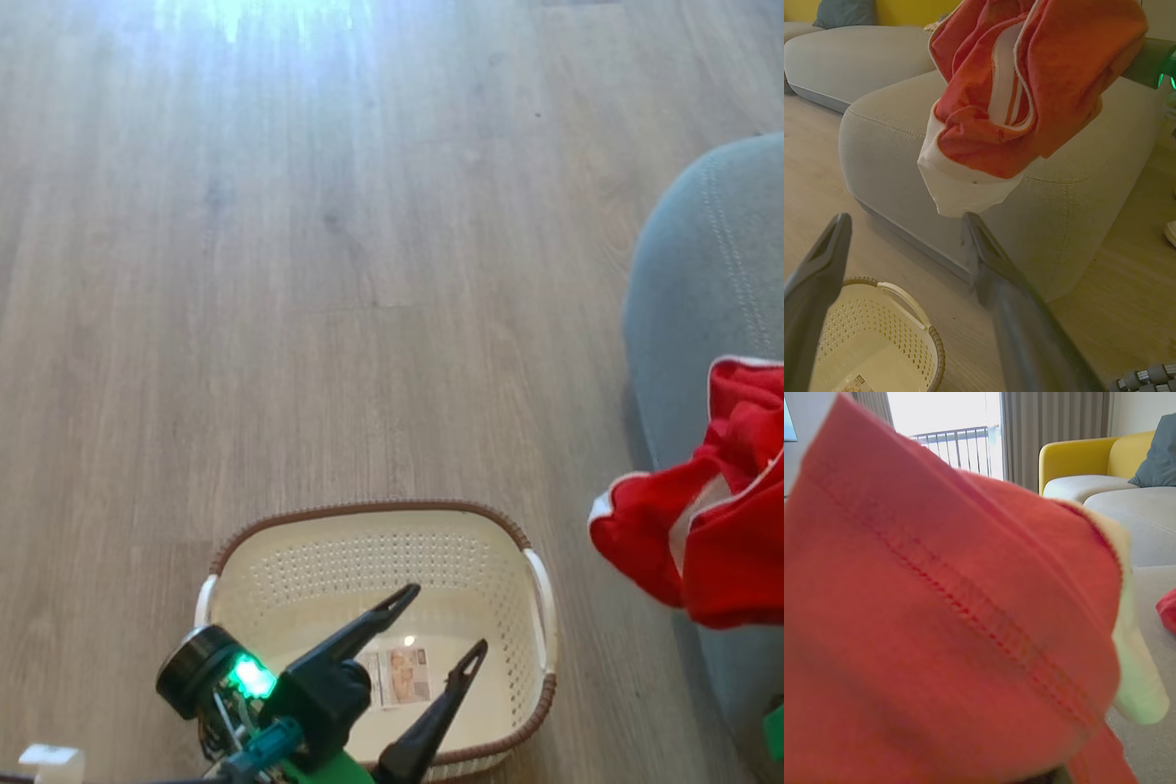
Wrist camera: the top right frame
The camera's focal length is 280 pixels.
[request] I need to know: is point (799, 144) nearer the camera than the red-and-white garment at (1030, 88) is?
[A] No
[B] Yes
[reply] A
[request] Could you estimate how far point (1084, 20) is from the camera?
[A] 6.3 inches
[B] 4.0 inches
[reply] A
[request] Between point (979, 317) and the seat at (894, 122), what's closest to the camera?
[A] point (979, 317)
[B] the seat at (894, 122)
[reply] B
